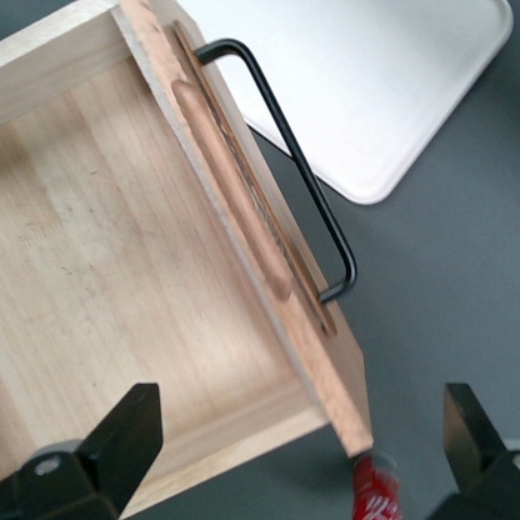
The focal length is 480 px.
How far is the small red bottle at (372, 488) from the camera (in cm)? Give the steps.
Actual size ≈ 5.2 cm
Edge pixels: (353, 488), (399, 488)
Apparent size = 399 − 353 = 46 px
Distance = focal length × actual size / apparent size = 480 × 5.2 / 46 = 54.3 cm
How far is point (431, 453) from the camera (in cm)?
57.8
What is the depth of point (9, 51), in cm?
27.7
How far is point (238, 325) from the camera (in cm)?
35.6
